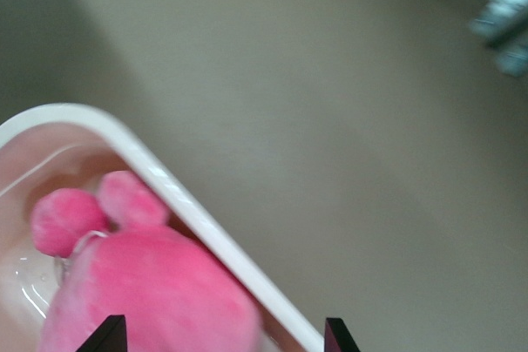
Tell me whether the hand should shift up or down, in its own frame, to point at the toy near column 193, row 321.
down

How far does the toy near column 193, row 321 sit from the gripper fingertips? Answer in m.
0.074 m

